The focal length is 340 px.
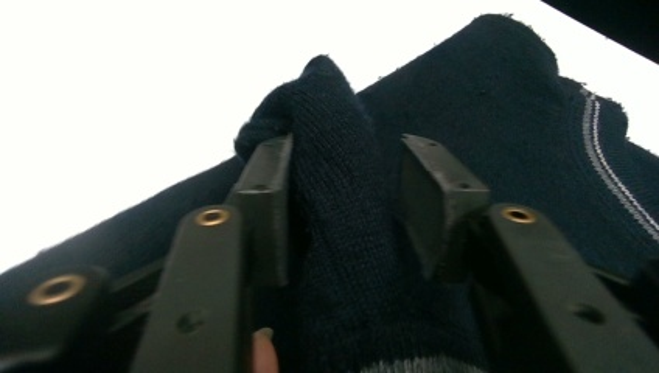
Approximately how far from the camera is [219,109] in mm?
167

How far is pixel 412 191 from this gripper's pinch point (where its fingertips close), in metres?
0.023

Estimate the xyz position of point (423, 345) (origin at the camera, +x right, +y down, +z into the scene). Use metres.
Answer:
(0.020, 0.034, 0.072)

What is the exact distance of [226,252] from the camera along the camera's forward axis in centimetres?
6.3

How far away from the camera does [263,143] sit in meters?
0.105

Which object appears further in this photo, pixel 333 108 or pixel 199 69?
pixel 199 69

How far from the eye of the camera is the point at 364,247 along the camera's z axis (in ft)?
0.281

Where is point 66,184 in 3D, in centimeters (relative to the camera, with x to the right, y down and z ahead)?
(-10.8, -0.1, 13.7)

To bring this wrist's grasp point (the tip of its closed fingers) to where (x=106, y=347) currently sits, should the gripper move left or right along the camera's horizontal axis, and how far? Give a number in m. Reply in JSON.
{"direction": "left", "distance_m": 0.044}

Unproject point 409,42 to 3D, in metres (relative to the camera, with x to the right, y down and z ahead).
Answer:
(0.051, -0.093, 0.216)

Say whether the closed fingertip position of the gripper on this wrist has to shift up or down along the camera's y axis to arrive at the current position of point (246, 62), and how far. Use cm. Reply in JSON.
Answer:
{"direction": "up", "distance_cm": 6.4}

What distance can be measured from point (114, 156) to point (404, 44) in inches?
6.92

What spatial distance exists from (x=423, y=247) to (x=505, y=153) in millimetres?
93

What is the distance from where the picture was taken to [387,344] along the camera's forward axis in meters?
0.073

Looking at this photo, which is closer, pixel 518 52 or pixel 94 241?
pixel 94 241

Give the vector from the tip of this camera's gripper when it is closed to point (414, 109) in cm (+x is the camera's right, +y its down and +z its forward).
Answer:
(3.8, -3.4, 6.2)

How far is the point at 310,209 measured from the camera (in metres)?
0.092

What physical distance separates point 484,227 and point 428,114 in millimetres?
107

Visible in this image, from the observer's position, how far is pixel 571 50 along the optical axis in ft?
0.775

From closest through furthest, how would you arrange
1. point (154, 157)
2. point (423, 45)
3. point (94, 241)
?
point (94, 241) < point (154, 157) < point (423, 45)

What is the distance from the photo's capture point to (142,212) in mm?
114

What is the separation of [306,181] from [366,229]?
0.071 ft

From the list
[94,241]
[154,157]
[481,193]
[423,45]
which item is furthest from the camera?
[423,45]

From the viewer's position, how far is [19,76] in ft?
0.531

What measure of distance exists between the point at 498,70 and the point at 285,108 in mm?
135

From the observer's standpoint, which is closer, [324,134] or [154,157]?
[324,134]
